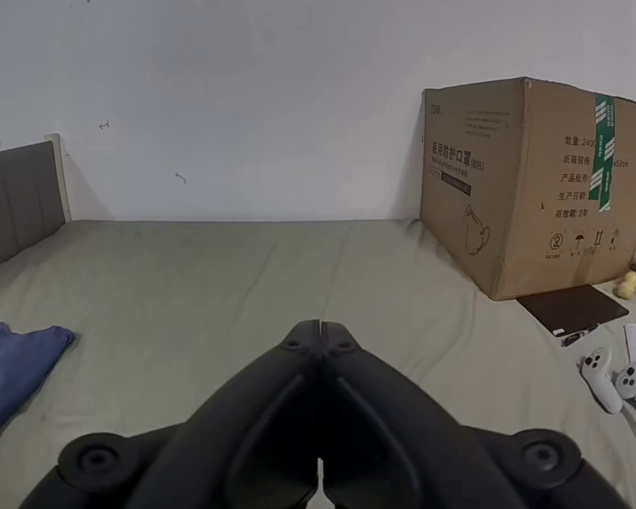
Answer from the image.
how much further is pixel <91, 192> than pixel <101, 53> from the cam
Answer: 24.1 centimeters.
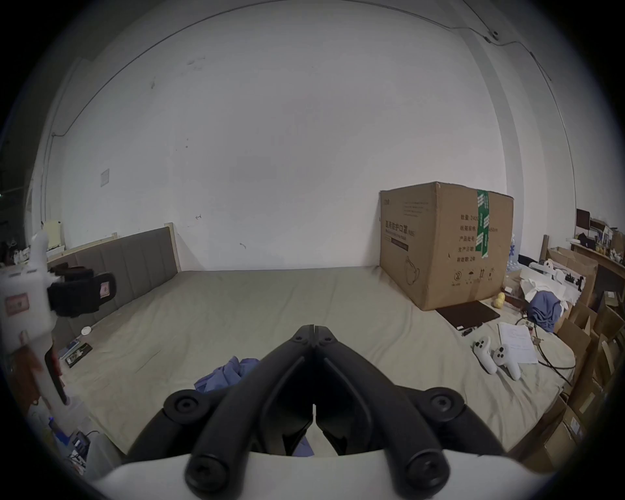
how much further is pixel <246, 207> than pixel <448, 193> from the cam
Answer: 61.8 centimeters.
